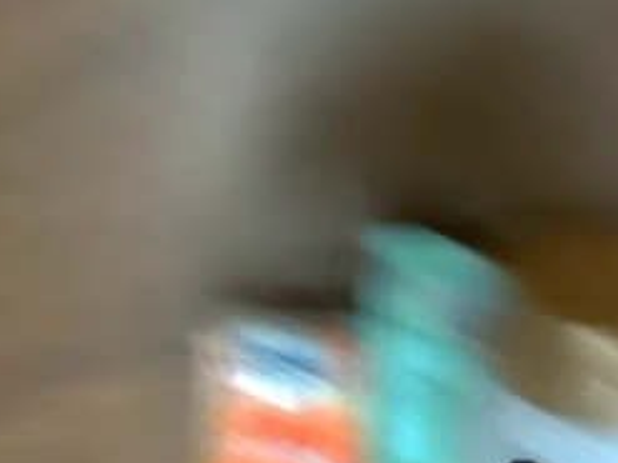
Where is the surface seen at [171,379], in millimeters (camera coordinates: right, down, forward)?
(-50, 53, 292)

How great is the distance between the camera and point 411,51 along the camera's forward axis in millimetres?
253

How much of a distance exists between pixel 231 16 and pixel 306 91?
34 millimetres

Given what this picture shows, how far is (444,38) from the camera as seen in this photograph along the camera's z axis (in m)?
0.252

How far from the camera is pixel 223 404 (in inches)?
11.38

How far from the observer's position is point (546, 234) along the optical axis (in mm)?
265

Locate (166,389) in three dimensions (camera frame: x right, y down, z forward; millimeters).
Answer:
(-52, 57, 293)

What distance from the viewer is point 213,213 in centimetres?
27.3

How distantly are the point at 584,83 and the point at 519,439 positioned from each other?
0.368 ft

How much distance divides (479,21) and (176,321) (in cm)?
14.0

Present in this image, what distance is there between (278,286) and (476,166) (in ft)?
0.246

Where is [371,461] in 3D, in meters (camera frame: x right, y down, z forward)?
(0.020, 0.078, 0.283)

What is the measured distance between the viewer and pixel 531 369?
0.260m

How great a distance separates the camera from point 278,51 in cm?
25.7

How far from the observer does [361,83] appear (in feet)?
0.844

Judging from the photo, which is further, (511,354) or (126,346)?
(126,346)

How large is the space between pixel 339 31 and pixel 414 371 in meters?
0.109

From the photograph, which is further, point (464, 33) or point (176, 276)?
point (176, 276)

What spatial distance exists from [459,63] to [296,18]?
51mm

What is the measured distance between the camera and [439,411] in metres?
0.266

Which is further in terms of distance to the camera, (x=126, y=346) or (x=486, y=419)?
(x=126, y=346)
